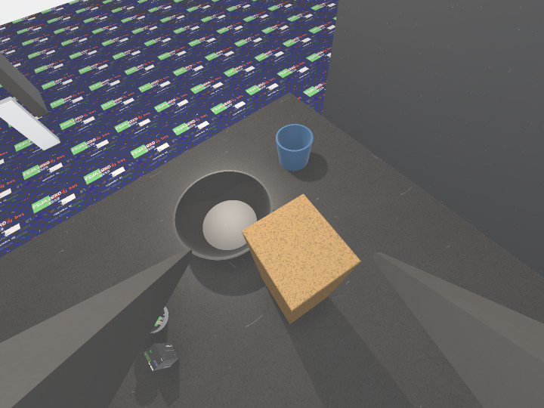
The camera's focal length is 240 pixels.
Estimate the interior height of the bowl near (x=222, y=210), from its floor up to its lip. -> Around 5.9 cm.
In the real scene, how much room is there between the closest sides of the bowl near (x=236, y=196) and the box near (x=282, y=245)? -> Around 3.7 cm.
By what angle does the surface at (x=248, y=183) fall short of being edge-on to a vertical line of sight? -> Around 23°.
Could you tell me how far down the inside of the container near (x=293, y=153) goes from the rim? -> Around 7.0 cm.
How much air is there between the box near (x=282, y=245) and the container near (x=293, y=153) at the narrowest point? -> Around 19.4 cm.
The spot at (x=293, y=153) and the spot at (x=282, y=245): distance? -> Around 29.9 cm.
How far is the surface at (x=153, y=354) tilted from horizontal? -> Around 1°.
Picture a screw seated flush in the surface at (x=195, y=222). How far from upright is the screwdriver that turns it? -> Around 55°.
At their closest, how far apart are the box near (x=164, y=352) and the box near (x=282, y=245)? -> Around 17.5 cm.
